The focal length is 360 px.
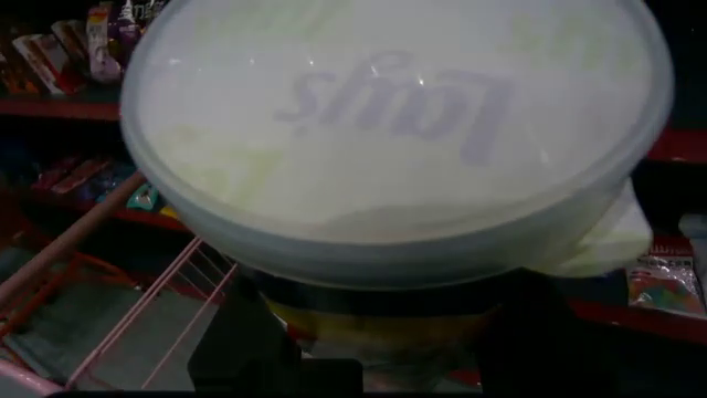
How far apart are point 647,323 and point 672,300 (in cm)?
6.2

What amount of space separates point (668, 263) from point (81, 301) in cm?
205.0

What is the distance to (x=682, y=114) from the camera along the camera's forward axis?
0.465 m

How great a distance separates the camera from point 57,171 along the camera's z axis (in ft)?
4.415

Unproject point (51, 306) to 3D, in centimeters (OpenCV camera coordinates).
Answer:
(-134.8, 43.4, 156.3)

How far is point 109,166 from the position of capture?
1319 mm

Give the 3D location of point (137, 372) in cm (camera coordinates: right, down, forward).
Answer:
(-79.7, 59.5, 129.1)

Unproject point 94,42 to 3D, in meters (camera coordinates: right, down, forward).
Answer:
(-0.631, -0.399, 0.848)

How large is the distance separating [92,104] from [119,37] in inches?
7.02

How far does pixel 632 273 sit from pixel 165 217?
3.857 feet

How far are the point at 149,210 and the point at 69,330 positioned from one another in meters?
0.859

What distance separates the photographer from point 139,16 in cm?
77.8

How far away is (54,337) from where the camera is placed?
4.847 feet

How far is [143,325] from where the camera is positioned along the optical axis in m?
1.428

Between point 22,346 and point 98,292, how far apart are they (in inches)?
12.68

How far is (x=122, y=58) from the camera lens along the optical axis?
2.721ft

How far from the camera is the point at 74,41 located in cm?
90.3

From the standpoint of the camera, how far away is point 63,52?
913mm
